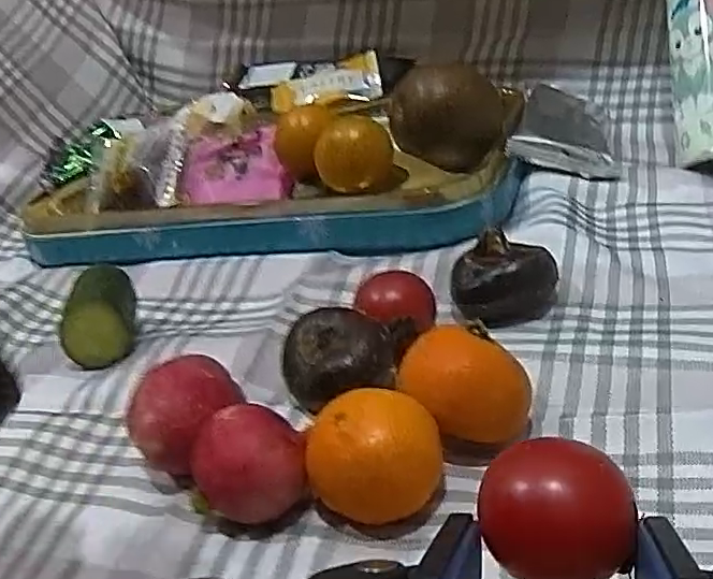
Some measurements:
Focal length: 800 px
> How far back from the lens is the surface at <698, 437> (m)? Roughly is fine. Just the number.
0.24
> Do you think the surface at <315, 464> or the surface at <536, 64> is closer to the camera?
surface at <315, 464>
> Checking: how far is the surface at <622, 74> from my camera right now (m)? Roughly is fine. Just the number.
0.53
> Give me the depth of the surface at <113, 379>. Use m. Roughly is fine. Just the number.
0.34
